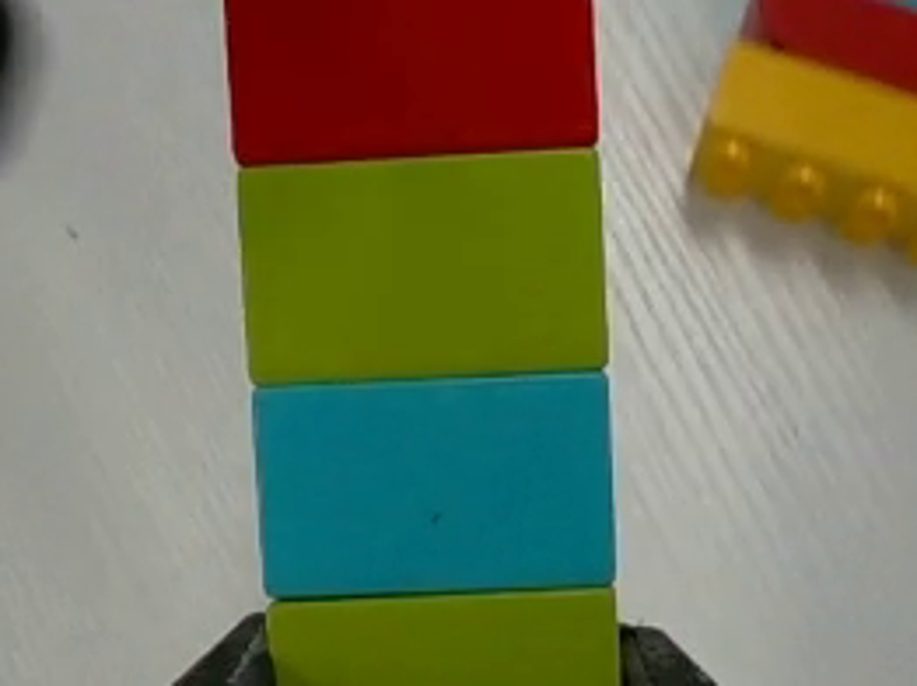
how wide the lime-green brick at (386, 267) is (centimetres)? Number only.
1.8
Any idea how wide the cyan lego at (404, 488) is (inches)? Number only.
0.7
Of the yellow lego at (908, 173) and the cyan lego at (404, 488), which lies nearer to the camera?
cyan lego
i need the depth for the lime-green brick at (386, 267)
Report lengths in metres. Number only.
0.116
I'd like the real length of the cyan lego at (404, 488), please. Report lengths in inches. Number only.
1.2
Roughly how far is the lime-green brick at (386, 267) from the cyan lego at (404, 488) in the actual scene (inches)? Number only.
0.7
